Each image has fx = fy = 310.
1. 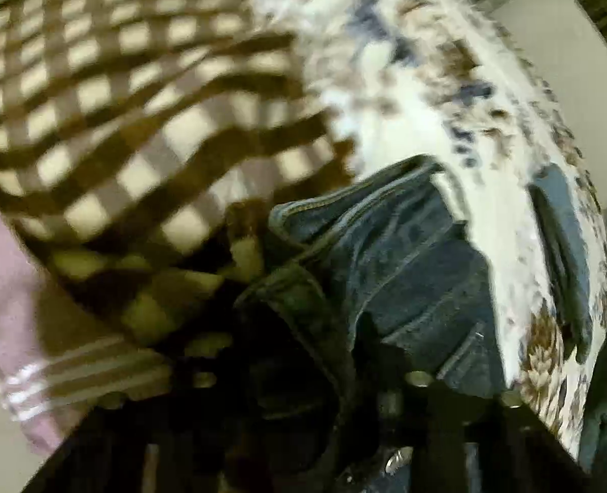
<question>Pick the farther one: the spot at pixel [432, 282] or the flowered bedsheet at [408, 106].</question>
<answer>the flowered bedsheet at [408, 106]</answer>
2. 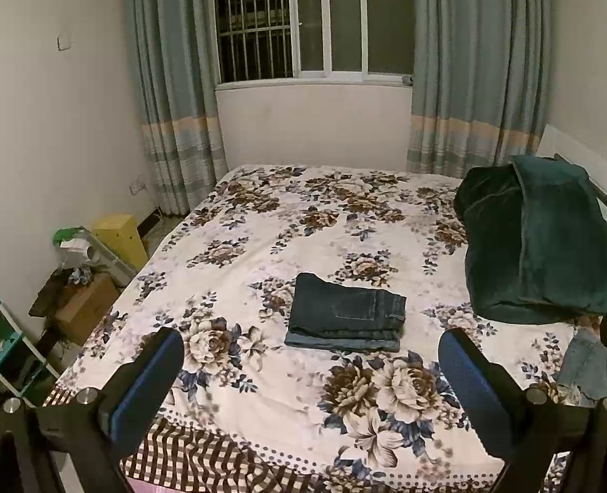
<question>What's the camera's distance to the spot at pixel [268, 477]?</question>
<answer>51.4 cm</answer>
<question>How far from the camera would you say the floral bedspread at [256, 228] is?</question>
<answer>128.2 cm</answer>
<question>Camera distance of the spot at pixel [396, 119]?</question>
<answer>170.2 cm</answer>
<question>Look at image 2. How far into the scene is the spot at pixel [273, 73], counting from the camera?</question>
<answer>186.5 cm</answer>
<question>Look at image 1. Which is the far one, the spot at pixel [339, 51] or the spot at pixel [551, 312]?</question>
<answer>the spot at pixel [551, 312]</answer>
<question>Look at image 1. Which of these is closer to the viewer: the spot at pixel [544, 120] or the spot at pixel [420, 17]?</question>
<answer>the spot at pixel [420, 17]</answer>
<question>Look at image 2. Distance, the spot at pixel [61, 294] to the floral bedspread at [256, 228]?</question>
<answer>113.3 cm</answer>
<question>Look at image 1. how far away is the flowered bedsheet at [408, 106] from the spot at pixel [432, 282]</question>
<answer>16.1 cm</answer>
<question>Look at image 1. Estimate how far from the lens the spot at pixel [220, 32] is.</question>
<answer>14.5 cm</answer>
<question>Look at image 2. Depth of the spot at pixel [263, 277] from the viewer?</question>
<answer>104.4 cm</answer>
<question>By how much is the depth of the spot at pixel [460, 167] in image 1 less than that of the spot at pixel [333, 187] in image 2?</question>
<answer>127.8 cm</answer>
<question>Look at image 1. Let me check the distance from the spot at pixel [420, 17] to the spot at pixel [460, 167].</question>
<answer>23.6 cm</answer>
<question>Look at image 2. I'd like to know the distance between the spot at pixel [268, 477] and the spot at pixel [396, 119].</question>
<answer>183.5 cm</answer>
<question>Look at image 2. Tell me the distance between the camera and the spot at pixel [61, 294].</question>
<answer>126.2 cm</answer>
